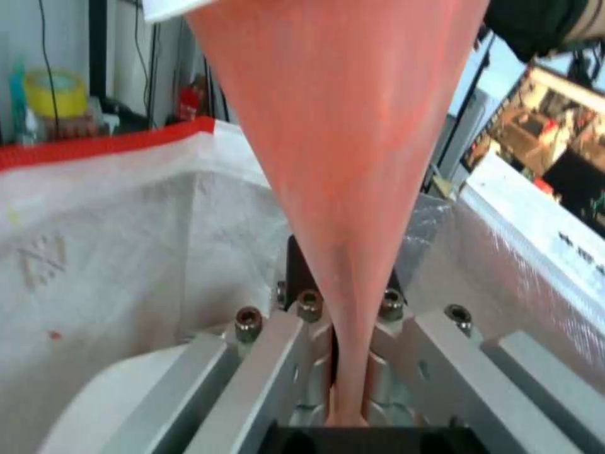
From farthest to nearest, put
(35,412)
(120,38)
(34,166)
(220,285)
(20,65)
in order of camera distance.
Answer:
(120,38) > (20,65) > (220,285) > (35,412) > (34,166)

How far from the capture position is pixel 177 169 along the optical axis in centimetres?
19.9

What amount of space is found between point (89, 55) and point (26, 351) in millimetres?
1165

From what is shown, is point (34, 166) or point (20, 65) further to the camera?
point (20, 65)

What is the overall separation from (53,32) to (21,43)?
13.2 centimetres

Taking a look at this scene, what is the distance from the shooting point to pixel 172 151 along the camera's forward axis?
0.194m

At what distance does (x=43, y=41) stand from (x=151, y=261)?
93.6 centimetres

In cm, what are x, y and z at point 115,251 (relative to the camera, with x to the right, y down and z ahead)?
(-12.5, 1.3, 20.2)

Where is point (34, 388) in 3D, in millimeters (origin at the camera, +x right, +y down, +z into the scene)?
(-155, 71, 175)

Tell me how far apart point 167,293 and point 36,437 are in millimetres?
104

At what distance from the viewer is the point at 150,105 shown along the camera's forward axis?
1.533m

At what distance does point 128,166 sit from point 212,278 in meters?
0.113

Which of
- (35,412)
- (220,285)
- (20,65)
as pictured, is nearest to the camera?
(35,412)

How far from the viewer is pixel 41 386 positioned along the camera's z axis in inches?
7.04

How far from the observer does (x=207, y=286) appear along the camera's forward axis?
0.272 meters

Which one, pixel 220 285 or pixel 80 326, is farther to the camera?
pixel 220 285

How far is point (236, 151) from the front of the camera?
0.745ft

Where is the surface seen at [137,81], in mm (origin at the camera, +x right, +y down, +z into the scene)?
(-803, -526, 1473)

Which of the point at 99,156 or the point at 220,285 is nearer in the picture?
the point at 99,156

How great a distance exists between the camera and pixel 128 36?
137.2 centimetres

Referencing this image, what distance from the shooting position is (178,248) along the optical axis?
0.240m

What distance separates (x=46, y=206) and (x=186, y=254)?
10.5 cm

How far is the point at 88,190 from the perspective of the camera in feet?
0.541
